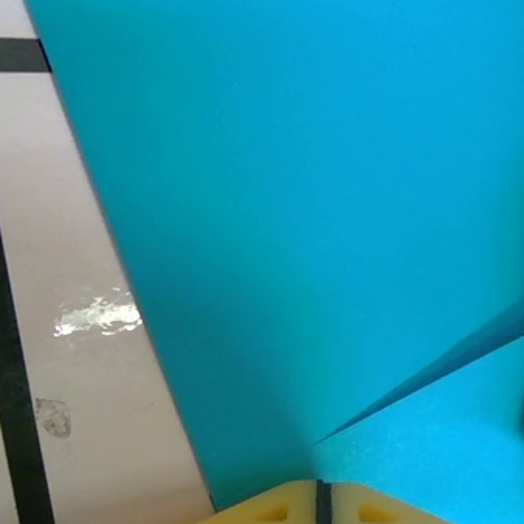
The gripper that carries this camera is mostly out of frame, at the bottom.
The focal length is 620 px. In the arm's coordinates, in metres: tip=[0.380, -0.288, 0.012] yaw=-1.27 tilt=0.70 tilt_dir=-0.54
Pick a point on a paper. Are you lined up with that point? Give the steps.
Paper: at (318, 177)
Where the gripper would land if lowered straight down: (313, 507)
Offset right in the image ≈ 0.000 m
Offset up in the image ≈ 0.051 m
Image right, in the arm's axes = (cos(yaw), sin(yaw)) = (cos(-1.27), sin(-1.27)) = (0.296, -0.955)
Image up, in the arm's axes = (-sin(yaw), cos(yaw)) = (0.955, 0.296)
Move = offset right × image right + offset up × image up = 0.000 × (0.296, -0.955) + 0.051 × (0.955, 0.296) = (0.049, 0.015) m
Goal = tip + move = (0.380, -0.288) + (0.049, 0.015) = (0.429, -0.273) m
Distance to move = √(0.049² + 0.015²) = 0.051 m
Lined up (within 0.02 m)? 0.051 ≥ 0.02, so no
